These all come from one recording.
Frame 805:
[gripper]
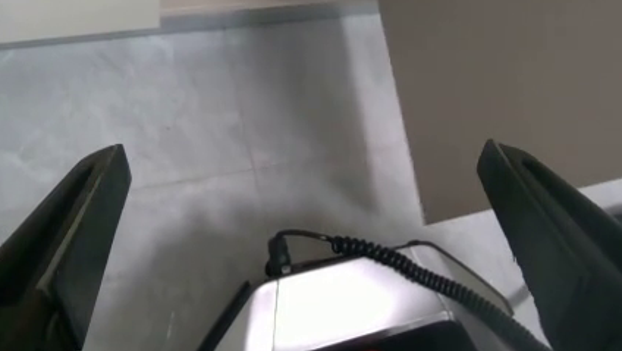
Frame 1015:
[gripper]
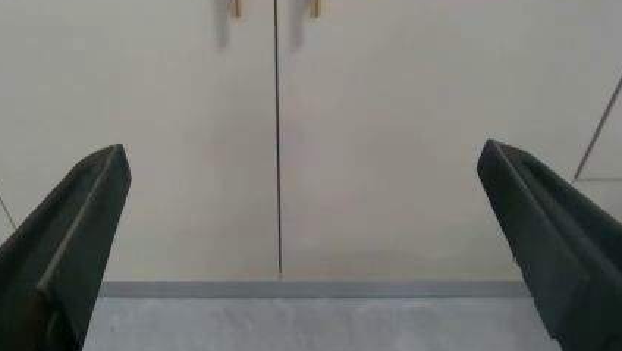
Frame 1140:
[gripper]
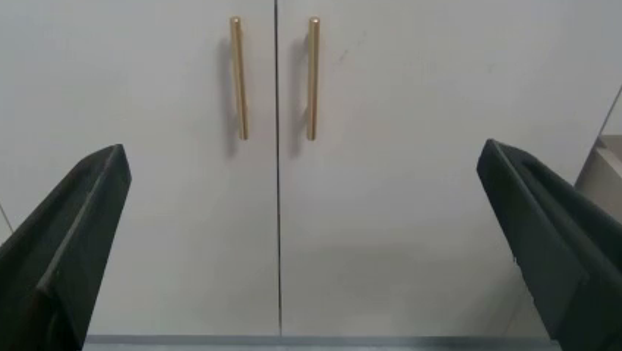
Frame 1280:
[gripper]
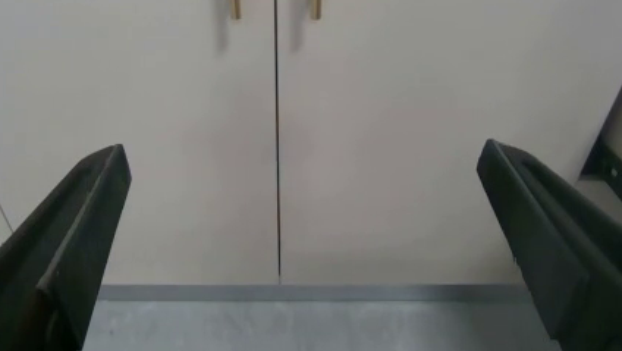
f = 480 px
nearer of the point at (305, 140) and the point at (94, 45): The point at (94, 45).
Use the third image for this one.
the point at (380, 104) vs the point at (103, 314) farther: The point at (103, 314).
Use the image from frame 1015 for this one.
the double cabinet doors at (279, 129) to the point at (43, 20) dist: 0.28 m.
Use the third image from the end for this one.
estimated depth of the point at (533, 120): 0.59 m.
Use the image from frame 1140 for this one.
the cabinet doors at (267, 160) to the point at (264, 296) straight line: 0.27 m.
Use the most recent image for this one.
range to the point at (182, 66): 0.51 m.
